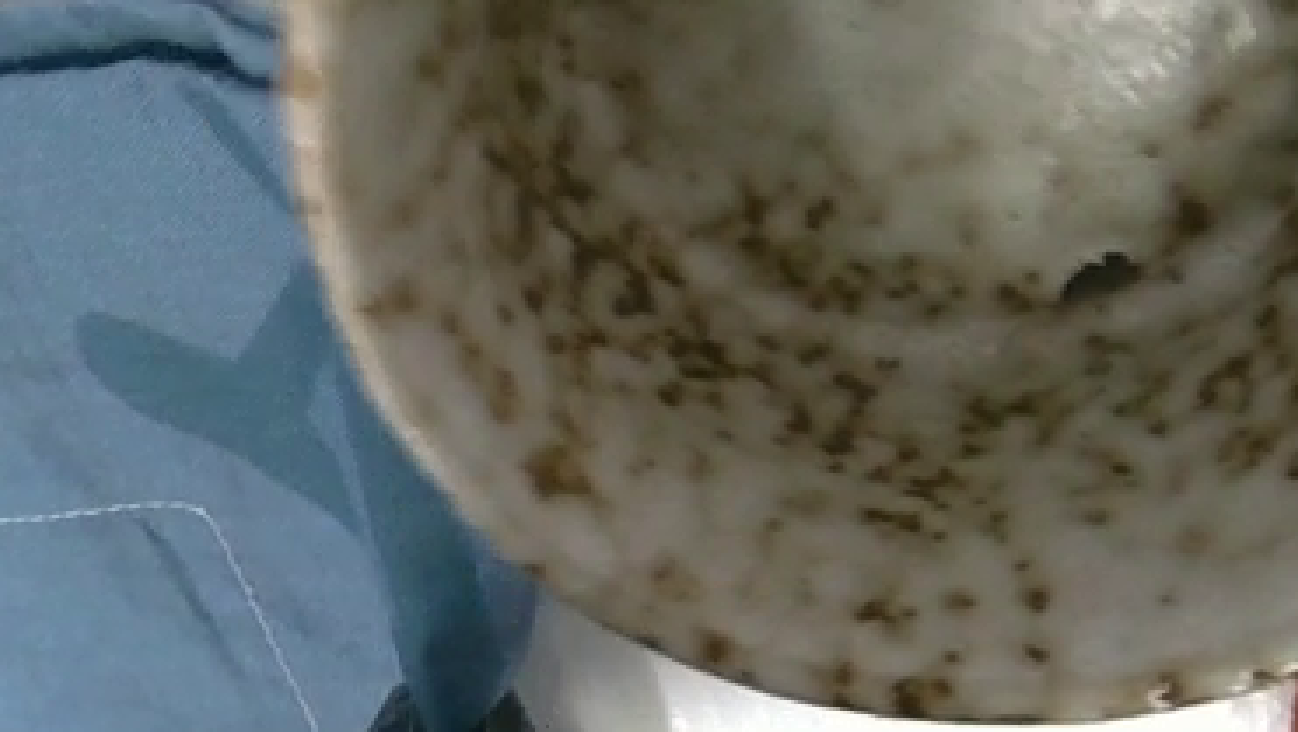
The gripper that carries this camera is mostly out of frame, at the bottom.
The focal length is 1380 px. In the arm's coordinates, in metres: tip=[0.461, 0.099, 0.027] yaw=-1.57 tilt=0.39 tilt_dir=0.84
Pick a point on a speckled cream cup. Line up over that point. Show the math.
Speckled cream cup: at (984, 155)
Where the gripper would land: (464, 683)
Offset right in the picture ~ 0.041 m
Offset up in the picture ~ 0.067 m
Picture right, in the arm's axes = (cos(yaw), sin(yaw)) = (cos(-1.57), sin(-1.57)) = (0.001, -1.000)
Picture up, in the arm's axes = (-sin(yaw), cos(yaw)) = (1.000, 0.001)
Move = offset right * picture right + offset up * picture up = 0.041 * (0.001, -1.000) + 0.067 * (1.000, 0.001) = (0.067, -0.041) m
New position = tip + move = (0.461, 0.099) + (0.067, -0.041) = (0.528, 0.058) m
Length of the move = sqrt(0.067**2 + (-0.041)**2) = 0.079 m
Lined up before the move (within 0.02 m)? 0.079 >= 0.02, so no
